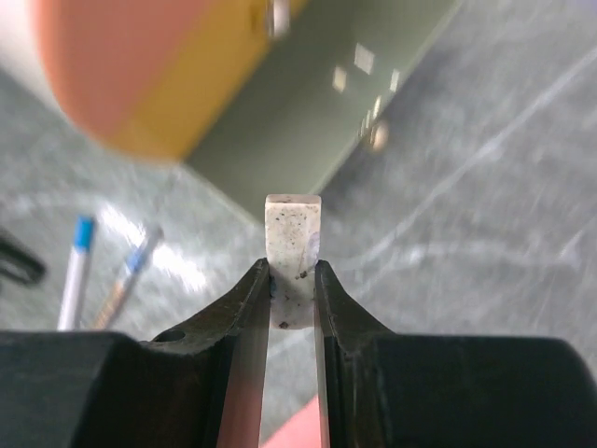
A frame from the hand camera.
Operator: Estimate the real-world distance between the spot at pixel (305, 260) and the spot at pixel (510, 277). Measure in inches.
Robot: 11.1 in.
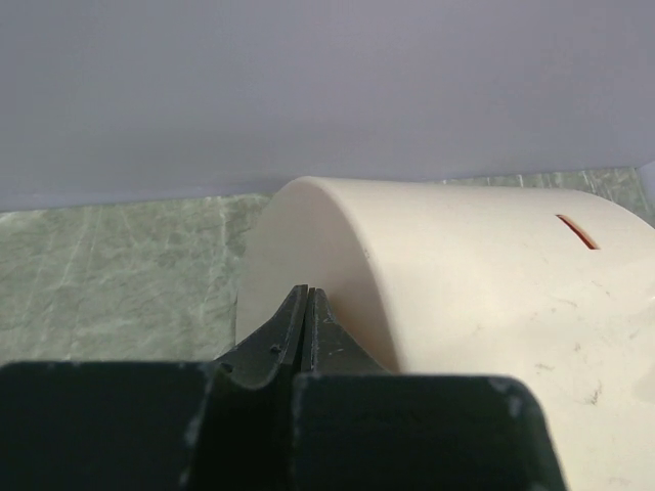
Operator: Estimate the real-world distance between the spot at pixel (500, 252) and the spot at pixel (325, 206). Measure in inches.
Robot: 2.6 in.
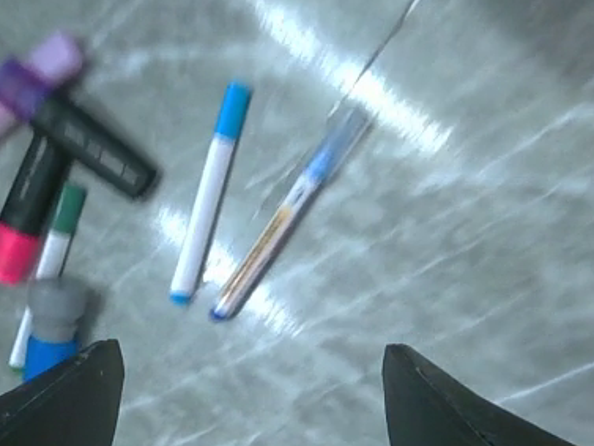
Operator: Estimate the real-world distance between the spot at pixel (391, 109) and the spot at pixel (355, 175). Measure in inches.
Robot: 1.5 in.
